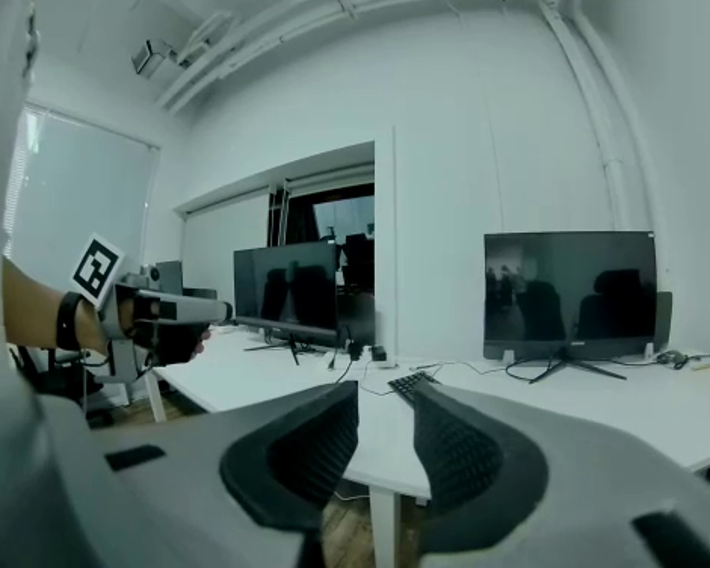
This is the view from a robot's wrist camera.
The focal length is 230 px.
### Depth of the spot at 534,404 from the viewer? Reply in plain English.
Estimated at 443 mm.

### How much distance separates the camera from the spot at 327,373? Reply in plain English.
765 mm from the camera.

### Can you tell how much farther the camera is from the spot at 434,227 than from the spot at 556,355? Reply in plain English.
Something like 308 mm.

